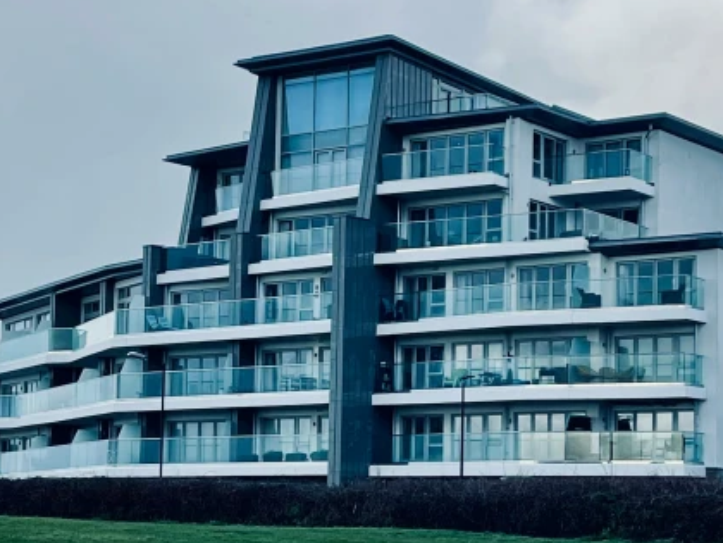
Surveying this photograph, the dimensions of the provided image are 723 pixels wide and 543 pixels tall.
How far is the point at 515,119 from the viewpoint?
68.7 metres

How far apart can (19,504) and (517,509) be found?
15.1 meters

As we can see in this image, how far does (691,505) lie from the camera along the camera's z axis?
4612 centimetres

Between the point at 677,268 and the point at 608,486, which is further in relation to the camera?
the point at 677,268

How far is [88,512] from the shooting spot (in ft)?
178

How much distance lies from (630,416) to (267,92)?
19.5 metres

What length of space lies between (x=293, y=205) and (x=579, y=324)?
13.7m

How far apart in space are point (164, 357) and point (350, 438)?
1160 cm

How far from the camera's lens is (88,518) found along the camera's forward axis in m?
54.0

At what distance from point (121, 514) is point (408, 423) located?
18592mm

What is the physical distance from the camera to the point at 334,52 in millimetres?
72489

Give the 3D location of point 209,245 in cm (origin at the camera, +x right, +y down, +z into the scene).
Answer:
(-591, -100, 7789)

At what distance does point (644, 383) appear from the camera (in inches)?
2511

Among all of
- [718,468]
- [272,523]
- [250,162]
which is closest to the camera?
[272,523]

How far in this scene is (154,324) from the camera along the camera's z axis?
253 ft

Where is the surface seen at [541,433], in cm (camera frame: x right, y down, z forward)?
(579, 520, 6456)

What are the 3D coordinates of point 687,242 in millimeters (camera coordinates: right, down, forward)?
(10481, -941, 64476)

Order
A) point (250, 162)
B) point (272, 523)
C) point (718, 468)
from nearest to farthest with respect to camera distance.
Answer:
1. point (272, 523)
2. point (718, 468)
3. point (250, 162)

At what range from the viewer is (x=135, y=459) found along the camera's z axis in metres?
75.2

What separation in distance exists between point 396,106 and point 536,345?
414 inches

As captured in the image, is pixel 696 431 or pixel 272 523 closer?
pixel 272 523

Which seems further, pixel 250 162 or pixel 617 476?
pixel 250 162

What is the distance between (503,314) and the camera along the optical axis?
6656 centimetres
